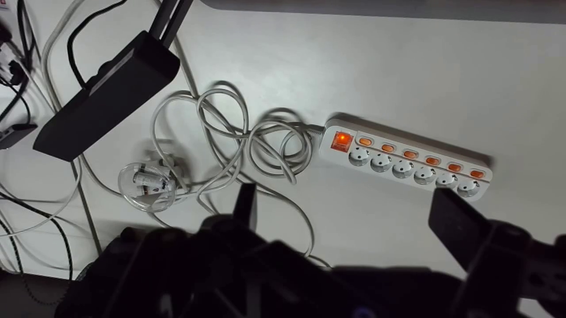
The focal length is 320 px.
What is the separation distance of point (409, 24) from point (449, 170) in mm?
265

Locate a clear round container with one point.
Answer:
[148, 187]

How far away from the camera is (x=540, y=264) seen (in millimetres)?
112

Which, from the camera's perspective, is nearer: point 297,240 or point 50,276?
point 297,240

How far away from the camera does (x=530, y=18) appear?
1.620 feet

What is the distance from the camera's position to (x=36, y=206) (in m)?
0.810

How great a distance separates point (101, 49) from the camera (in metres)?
0.594

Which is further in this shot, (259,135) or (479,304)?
(259,135)

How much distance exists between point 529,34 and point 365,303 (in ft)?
2.003

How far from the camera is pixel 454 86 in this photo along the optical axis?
557 millimetres

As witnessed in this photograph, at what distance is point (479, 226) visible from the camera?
12.6 centimetres

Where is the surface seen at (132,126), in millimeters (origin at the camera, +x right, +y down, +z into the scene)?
(-313, -72, 669)

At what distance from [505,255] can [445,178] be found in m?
0.554

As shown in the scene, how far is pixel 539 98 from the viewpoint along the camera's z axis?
1.807 ft

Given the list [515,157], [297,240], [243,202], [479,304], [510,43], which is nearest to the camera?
[479,304]

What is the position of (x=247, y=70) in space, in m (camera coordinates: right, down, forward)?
(-0.067, -0.164, 0.586)

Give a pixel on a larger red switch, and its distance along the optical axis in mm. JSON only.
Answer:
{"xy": [342, 141], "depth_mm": 588}

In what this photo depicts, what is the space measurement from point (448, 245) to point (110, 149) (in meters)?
0.722

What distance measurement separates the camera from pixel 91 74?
0.618 metres
